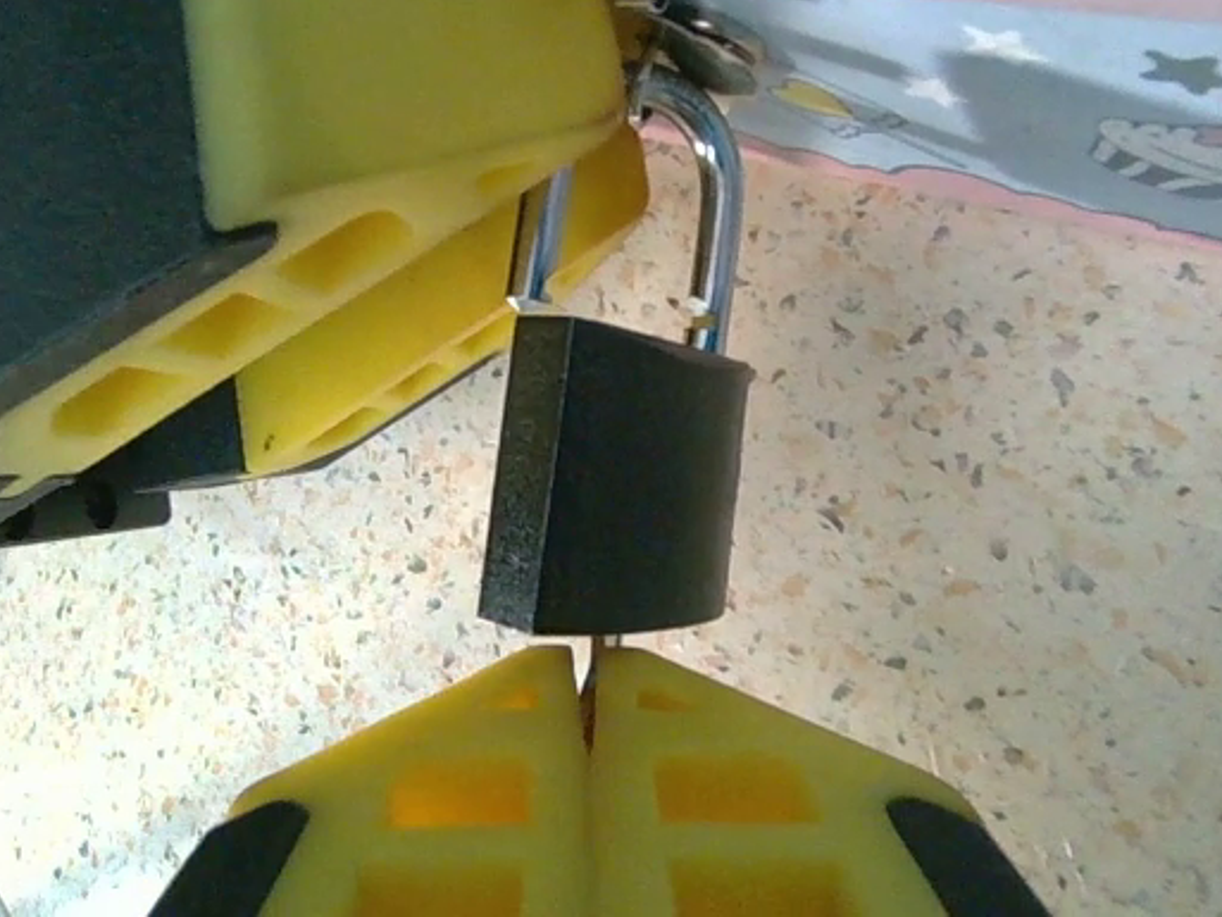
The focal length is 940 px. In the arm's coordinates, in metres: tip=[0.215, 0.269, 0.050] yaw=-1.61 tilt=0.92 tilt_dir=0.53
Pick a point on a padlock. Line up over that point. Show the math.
Padlock: pixel (613, 477)
Where the gripper would land: (770, 679)
Error right in the picture ≈ 0.009 m (measured in the arm's xy plane; from this camera angle, the point appears left of the landing spot)
Error up in the picture ≈ 0.020 m
Picture right, in the arm's axes = (cos(yaw), sin(yaw)) = (cos(-1.61), sin(-1.61)) = (-0.039, -0.999)
Picture up, in the arm's axes = (-sin(yaw), cos(yaw)) = (0.999, -0.039)
Move = error right × picture right + error up × picture up = 0.009 × (-0.039, -0.999) + 0.020 × (0.999, -0.039) = (0.020, -0.010) m
New position = tip + move = (0.215, 0.269) + (0.020, -0.010) = (0.235, 0.259) m
Distance to move = √(0.020² + (-0.010)²) = 0.022 m
Lined up before moving (within 0.02 m)? 0.022 ≥ 0.02, so no
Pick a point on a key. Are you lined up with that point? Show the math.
Key: pixel (589, 696)
Where the gripper would land: (770, 679)
Error right in the picture ≈ 0.007 m (measured in the arm's xy plane; from this camera angle, the point appears left of the landing spot)
Error up in the picture ≈ 0.001 m
Picture right, in the arm's axes = (cos(yaw), sin(yaw)) = (cos(-1.61), sin(-1.61)) = (-0.039, -0.999)
Picture up, in the arm's axes = (-sin(yaw), cos(yaw)) = (0.999, -0.039)
Move = error right × picture right + error up × picture up = 0.007 × (-0.039, -0.999) + 0.001 × (0.999, -0.039) = (0.001, -0.007) m
New position = tip + move = (0.215, 0.269) + (0.001, -0.007) = (0.216, 0.262) m
Distance to move = √(0.001² + (-0.007)²) = 0.007 m
Lined up (within 0.02 m)? 0.007 < 0.02, so yes
